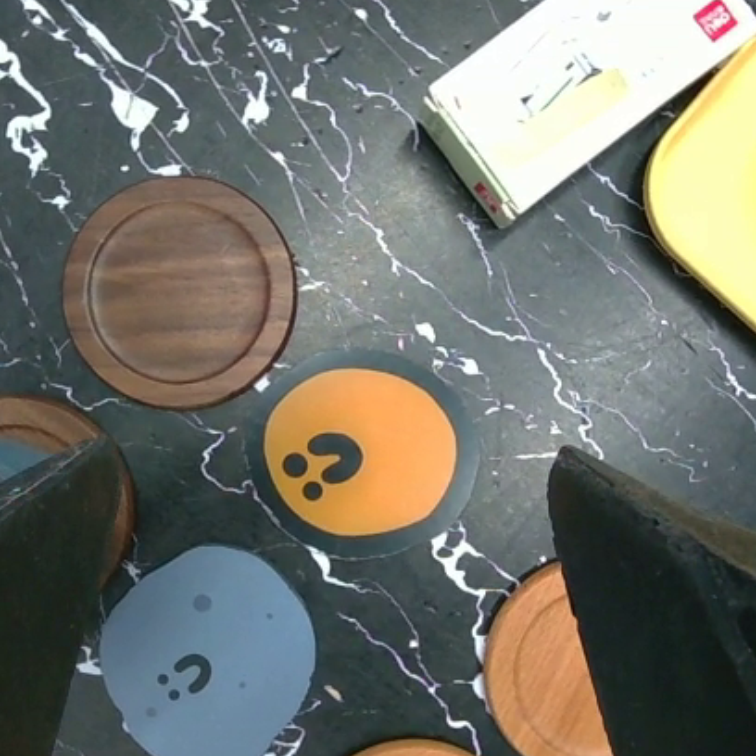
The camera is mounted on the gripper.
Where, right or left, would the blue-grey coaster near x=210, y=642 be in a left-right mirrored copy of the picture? right
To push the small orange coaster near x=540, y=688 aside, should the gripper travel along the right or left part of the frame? right
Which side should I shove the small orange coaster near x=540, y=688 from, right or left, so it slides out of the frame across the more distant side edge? right
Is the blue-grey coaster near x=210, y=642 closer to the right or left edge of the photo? left
